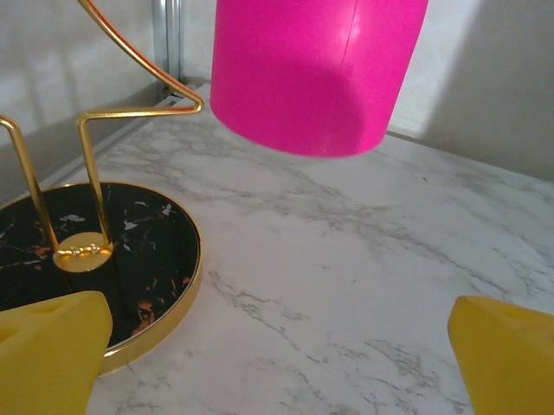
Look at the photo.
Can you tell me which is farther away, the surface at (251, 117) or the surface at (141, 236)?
The surface at (141, 236).
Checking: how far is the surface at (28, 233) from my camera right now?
That's 0.225 meters.
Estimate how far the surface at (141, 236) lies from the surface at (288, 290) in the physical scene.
They're about 0.114 meters apart.
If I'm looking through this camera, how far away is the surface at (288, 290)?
Somewhere near 0.252 meters.
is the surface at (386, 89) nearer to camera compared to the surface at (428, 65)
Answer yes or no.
Yes.
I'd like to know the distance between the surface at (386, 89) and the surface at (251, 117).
Approximately 0.052 meters.
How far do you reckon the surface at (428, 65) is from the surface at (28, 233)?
0.463 meters or so.
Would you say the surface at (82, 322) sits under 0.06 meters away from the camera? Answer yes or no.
No.
